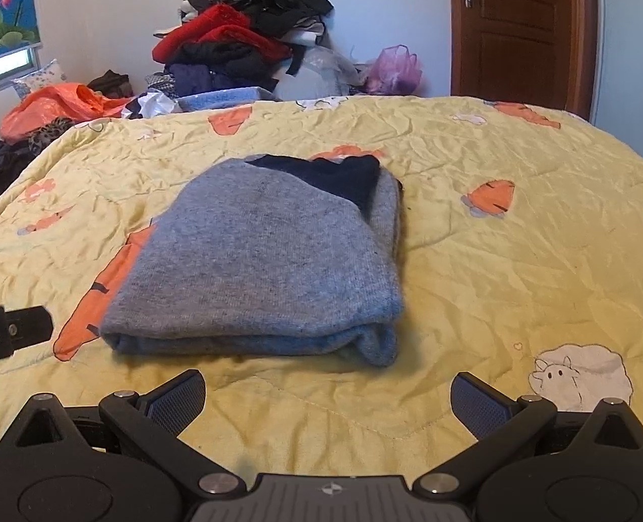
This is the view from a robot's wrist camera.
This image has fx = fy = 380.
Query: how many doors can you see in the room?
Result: Just one.
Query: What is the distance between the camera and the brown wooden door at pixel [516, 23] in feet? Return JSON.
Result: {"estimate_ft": 6}
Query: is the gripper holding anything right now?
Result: No, it's empty.
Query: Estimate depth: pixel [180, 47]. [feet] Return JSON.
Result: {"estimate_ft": 5}
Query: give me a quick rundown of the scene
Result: A folded grey knit garment with a dark navy part lies on a yellow patterned bedspread, with an open black gripper in the foreground. Behind the bed there's a heap of red and dark clothes, some plastic bags and a brown door. More clothes and something bright orange are piled on the left.
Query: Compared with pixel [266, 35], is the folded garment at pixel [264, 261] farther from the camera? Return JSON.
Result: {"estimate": false}
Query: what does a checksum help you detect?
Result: Corrupted or altered data.
